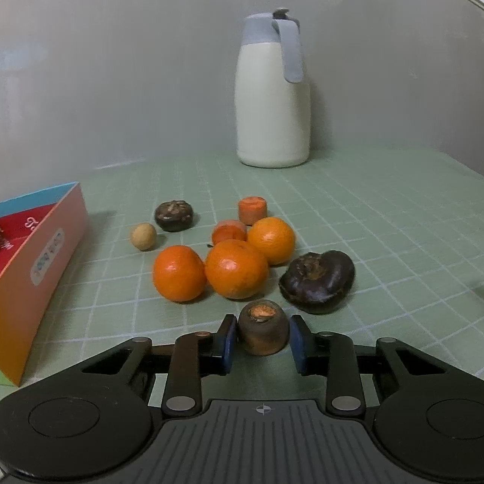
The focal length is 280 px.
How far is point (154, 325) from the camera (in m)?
0.178
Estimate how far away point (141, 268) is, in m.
0.231
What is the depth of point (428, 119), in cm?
58.1
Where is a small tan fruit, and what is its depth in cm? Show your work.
Position in the image: (143, 237)
Edges: (143, 222), (143, 251)
Size in pixels = 251 − 222 = 29 px
Physical size ≈ 2.6 cm
Distance from the camera = focal length × physical size ÷ size in pixels = 280 × 2.6 ÷ 29 = 25.1 cm
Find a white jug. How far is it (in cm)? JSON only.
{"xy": [273, 91], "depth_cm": 37.6}
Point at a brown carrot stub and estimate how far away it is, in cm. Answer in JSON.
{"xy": [263, 327], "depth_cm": 13.9}
